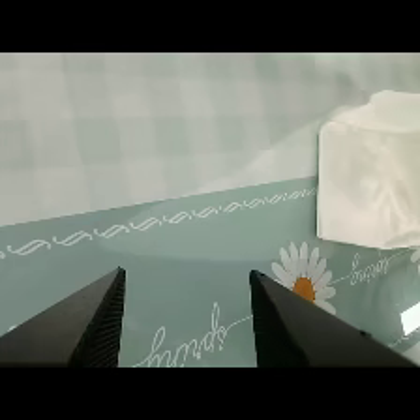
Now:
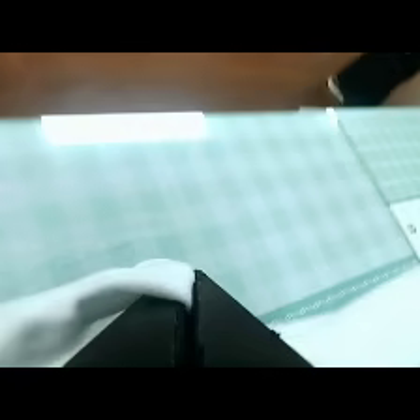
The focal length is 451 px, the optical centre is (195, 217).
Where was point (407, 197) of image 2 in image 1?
out of view
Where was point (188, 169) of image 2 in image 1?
out of view
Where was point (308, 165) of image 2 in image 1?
out of view
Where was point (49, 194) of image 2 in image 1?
out of view
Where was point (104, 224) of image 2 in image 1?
out of view
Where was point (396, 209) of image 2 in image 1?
out of view
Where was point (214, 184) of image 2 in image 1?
out of view
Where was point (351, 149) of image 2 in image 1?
out of view
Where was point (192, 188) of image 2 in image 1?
out of view
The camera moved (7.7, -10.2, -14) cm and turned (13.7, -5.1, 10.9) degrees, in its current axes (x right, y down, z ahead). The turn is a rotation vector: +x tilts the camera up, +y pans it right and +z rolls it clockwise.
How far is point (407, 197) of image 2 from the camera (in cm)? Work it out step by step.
Same point in image 1: out of view, so can't triangulate
Depth by eye: about 98.6 cm
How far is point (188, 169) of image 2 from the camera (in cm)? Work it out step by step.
Same point in image 1: out of view, so can't triangulate
Depth by eye: about 71.8 cm
